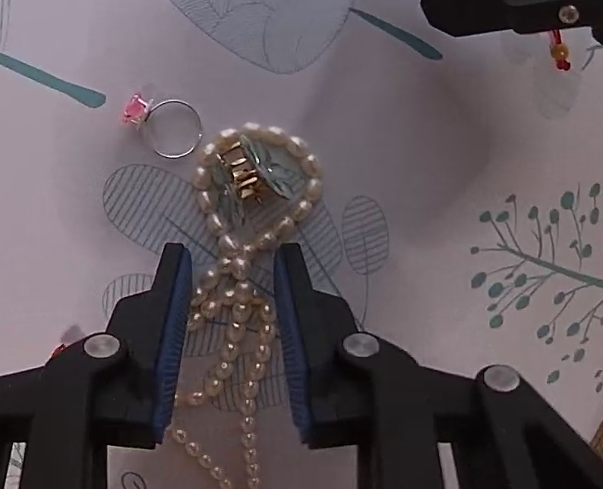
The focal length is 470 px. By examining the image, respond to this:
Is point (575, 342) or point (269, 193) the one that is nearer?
point (269, 193)

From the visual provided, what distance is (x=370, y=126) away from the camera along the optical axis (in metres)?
0.133

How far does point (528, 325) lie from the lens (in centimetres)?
15.0

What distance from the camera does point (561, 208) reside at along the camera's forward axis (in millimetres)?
147

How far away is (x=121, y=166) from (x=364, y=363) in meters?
0.087

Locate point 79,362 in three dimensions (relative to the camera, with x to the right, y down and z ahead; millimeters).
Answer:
(-37, 23, 74)

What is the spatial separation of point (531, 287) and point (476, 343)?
0.087ft

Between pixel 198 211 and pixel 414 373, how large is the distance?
77mm

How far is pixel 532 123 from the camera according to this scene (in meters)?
0.141

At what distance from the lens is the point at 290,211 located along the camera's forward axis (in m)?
0.132

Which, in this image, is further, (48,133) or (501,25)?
(48,133)

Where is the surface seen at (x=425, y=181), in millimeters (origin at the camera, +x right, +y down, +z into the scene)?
(38, -18, 137)

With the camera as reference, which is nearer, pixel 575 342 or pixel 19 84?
pixel 19 84

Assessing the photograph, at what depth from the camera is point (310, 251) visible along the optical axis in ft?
0.443

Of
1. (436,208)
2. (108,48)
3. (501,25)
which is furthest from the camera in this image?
(436,208)

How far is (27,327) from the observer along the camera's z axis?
0.126 m

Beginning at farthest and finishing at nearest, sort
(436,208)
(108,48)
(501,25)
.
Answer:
(436,208) → (108,48) → (501,25)

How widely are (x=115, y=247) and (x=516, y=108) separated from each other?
0.134 m

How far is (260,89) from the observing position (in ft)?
0.415

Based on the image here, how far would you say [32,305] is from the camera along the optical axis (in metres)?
0.125

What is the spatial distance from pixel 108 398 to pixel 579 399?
0.572ft

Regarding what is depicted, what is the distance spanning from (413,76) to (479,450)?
107 mm

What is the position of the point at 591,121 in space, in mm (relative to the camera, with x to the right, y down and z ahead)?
(109, -37, 145)
